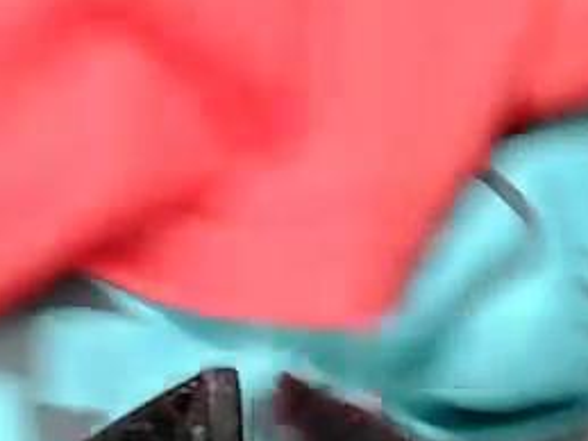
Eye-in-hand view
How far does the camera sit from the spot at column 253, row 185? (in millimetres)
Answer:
177 millimetres.
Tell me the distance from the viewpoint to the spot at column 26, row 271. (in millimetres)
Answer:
171 millimetres.
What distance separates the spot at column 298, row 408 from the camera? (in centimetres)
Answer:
12.4 centimetres.
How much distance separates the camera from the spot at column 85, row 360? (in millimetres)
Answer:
170 millimetres.
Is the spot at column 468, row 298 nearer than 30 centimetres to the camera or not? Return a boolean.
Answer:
True
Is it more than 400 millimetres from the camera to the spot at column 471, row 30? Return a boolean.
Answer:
False
